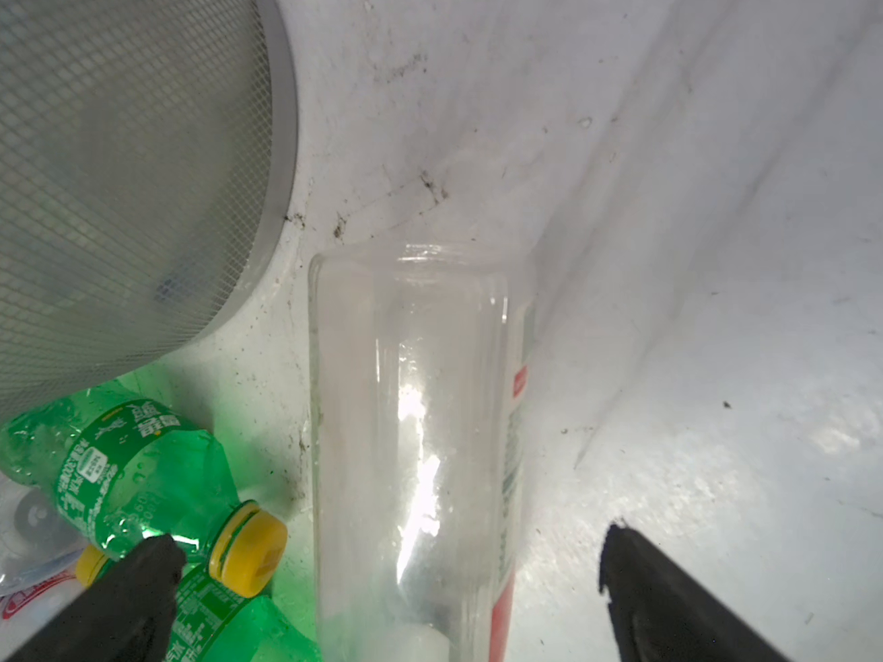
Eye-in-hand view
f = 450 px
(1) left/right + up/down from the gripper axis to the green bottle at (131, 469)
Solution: It's 110 millimetres left and 59 millimetres down in the gripper's frame.
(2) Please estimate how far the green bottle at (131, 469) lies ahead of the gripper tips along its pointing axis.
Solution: Something like 79 millimetres.
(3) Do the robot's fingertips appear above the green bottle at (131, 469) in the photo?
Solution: No.
